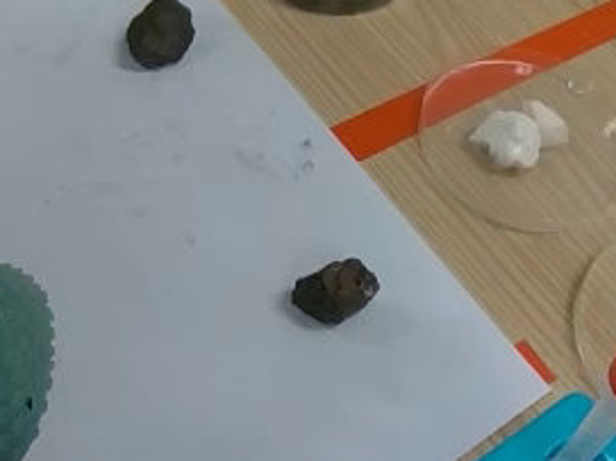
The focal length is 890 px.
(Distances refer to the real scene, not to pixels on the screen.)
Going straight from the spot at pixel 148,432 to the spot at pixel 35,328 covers 18.2 centimetres.
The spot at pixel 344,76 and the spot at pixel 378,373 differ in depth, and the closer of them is the spot at pixel 378,373.
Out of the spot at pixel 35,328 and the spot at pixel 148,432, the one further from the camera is the spot at pixel 148,432.
